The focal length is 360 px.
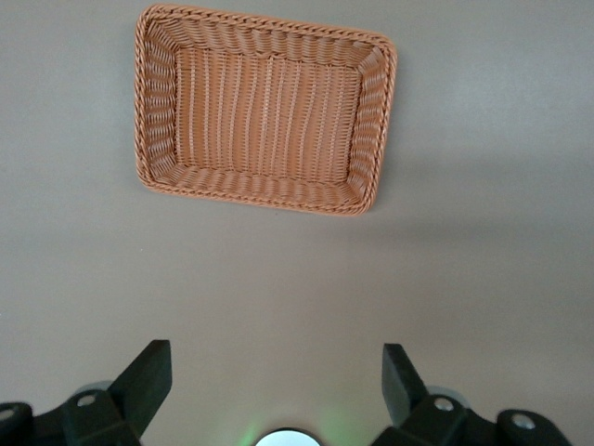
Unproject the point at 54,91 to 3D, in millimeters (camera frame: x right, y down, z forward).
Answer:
(-373, -206, 542)

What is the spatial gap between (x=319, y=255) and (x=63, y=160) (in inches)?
17.27

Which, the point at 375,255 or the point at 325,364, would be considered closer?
the point at 375,255

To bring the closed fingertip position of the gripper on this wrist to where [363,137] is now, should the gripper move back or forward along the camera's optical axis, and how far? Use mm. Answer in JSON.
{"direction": "forward", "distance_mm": 368}

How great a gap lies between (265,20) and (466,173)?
37.2 centimetres

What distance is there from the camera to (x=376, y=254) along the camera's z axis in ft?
1.976

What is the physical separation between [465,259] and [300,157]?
1.066 ft

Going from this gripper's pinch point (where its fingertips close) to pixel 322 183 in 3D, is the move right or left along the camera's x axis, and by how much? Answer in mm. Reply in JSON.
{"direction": "right", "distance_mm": 46}

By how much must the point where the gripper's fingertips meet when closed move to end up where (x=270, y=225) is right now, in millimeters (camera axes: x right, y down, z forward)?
(-38, -65, 427)

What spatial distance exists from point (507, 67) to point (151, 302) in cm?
68.3

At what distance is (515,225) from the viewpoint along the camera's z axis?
587mm

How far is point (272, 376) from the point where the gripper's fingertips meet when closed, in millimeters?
545

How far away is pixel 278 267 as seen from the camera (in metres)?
0.610

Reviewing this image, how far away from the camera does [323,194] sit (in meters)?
0.550

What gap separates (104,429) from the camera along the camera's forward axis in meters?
0.089

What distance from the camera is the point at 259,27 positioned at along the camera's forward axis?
1.524 feet

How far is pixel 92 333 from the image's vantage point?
0.646m

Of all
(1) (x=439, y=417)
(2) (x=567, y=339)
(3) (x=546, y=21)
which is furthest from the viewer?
(2) (x=567, y=339)

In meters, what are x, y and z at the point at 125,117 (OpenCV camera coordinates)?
(-0.268, -0.168, 0.550)

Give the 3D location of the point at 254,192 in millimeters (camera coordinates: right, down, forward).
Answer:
(-67, -51, 535)

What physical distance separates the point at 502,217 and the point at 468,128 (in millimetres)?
158

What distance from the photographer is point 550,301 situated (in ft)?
2.035

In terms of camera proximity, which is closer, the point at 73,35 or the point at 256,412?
the point at 73,35

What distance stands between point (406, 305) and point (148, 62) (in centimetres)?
54.9

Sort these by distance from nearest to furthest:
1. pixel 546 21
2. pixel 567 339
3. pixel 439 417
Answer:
1. pixel 439 417
2. pixel 546 21
3. pixel 567 339

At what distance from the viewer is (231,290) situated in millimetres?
621
